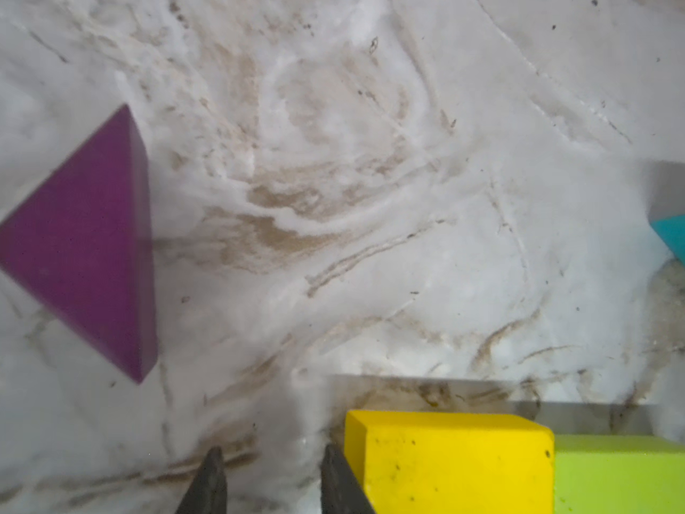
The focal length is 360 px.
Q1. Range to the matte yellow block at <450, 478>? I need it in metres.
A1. 0.107 m.

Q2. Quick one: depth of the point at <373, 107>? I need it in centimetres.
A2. 12.6 cm.

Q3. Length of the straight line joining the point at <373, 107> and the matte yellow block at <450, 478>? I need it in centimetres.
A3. 10.8 cm.

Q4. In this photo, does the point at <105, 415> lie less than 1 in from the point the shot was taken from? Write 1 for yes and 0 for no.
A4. 0

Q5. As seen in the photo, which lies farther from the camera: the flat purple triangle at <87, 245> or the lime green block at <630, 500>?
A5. The lime green block.

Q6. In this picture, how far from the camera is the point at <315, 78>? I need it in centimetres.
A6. 11.9 cm.

